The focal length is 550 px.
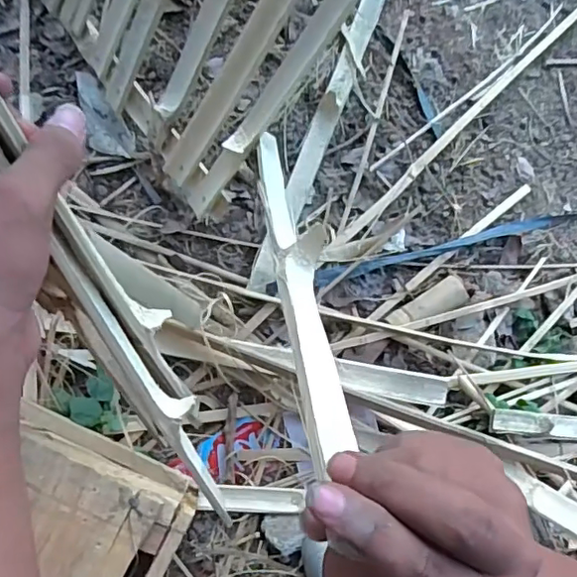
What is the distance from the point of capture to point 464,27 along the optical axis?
787mm

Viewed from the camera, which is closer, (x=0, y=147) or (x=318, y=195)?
(x=0, y=147)

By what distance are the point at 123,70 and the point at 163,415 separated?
17.26 inches

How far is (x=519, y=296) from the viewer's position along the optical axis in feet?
2.23

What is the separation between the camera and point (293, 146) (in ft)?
2.34

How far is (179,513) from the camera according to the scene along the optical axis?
280 mm

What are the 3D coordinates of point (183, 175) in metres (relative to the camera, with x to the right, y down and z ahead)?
(-0.115, -0.120, 0.628)

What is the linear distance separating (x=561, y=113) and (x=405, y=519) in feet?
2.47

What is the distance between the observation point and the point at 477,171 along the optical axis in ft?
2.42

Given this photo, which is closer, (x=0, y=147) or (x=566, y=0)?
(x=0, y=147)

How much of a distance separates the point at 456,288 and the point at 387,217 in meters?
0.12

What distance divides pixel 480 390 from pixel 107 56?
0.57 m

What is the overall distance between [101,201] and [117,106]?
0.11 meters

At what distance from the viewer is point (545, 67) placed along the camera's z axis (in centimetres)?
79.3

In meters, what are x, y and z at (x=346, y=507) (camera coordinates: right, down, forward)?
(0.020, 0.074, 0.179)

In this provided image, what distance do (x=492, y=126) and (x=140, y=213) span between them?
468 millimetres

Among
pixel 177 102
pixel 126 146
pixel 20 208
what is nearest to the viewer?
pixel 20 208

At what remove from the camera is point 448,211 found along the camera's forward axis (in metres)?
0.72

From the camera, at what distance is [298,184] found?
69.6 cm

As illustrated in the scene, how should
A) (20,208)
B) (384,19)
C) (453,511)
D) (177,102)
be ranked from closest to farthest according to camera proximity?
(453,511) < (20,208) < (177,102) < (384,19)

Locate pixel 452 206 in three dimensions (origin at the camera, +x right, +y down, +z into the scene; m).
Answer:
(0.209, -0.100, 0.724)

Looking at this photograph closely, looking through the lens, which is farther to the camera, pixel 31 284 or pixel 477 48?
pixel 477 48

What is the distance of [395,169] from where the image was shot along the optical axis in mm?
726
